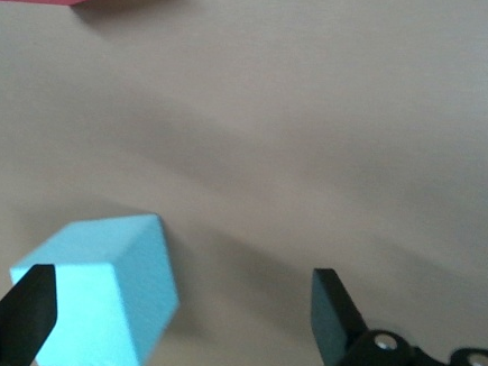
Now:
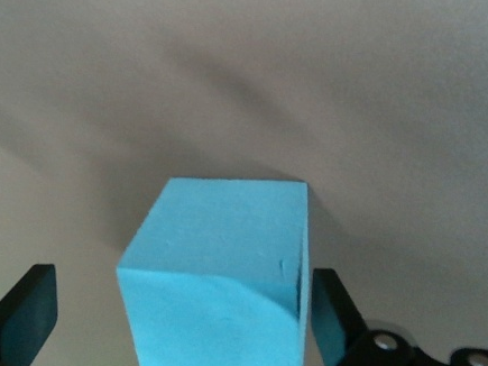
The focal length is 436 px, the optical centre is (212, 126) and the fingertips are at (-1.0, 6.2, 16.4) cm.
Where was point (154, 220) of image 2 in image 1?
[49, 245]
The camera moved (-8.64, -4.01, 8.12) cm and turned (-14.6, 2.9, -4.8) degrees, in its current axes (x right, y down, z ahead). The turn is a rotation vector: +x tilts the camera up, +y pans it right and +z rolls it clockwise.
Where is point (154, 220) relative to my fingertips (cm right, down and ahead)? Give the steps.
In image 1: (49, 245)
Lens distortion: small
Without the rotation = (49, 245) rotated by (14.6, -2.9, 4.8) degrees = (24, 118)
Shift in x = 24 − 154 = -130 px
Pixels from centre = 24 − 212 = -188 px
Depth = (focal length × move right − pixels from centre × move ahead) / shift = (436 × (-8.64) − (-188) × 8.12) / (-130) = (-3767.04 − (-1526.56)) / (-130) = -2240.48 / (-130) = 17.2 cm
Right of the camera = (x − centre x) × depth / focal length = (154 − 212) × 17.2 / 436 = -2.3 cm
Down from the camera = (y − centre y) × depth / focal length = (220 − 126) × 17.2 / 436 = 3.7 cm
Offset = (right, down, depth) − fingertips = (-2.3, 3.7, 17.2) − (-1.0, 6.2, 16.4) = (-1.3, -2.5, 0.8) cm
Would closing now pinch that exact spot? no
